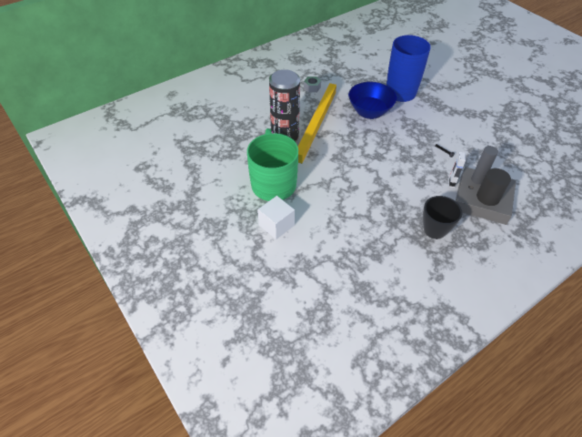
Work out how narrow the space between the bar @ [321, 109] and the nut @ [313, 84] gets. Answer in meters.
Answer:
0.021
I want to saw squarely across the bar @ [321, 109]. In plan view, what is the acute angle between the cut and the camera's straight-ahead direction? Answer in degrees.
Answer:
71
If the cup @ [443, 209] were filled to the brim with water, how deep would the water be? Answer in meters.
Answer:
0.047
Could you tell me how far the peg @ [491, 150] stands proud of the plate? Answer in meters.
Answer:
0.068
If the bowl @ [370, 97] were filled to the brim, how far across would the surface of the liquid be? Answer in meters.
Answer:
0.092
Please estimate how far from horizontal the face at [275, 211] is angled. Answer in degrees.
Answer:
0
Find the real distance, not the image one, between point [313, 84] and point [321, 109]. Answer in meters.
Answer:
0.090
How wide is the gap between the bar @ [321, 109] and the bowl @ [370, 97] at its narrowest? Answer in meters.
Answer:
0.036
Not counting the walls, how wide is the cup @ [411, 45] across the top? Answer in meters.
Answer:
0.069
